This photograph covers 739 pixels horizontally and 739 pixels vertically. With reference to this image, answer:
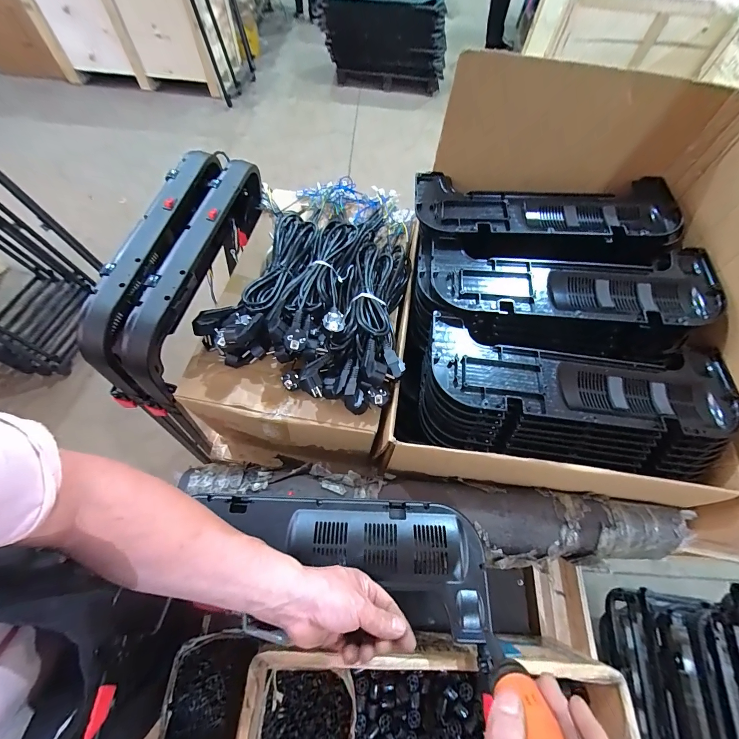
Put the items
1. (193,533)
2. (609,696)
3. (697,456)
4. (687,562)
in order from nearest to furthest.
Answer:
(193,533)
(609,696)
(697,456)
(687,562)

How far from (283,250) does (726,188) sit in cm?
78.0

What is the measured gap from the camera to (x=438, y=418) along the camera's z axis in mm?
544

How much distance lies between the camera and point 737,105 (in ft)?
1.757

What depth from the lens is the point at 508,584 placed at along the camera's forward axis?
67.0 centimetres

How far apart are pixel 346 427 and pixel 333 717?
0.451 m

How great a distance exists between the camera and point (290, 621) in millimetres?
358

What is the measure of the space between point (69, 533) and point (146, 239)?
47.4cm

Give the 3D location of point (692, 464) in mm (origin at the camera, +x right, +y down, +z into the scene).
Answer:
(499, 147, 517)

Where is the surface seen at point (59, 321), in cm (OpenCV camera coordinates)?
(-154.9, -24.1, 167.2)

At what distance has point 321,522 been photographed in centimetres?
47.8

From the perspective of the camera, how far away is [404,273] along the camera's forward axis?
656 millimetres

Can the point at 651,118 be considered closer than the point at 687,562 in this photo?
Yes

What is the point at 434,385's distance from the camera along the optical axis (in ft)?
1.745

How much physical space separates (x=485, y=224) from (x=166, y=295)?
54.4cm

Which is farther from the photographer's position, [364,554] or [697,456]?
[697,456]

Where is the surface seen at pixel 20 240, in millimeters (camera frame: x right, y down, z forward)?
(-1623, -598, 1558)

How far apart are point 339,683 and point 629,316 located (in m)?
0.762

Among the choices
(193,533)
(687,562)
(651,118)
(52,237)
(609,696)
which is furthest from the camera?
(52,237)

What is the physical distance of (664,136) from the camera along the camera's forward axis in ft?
1.967

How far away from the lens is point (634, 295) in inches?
22.52

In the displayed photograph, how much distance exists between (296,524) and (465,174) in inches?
29.28

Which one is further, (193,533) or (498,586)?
(498,586)
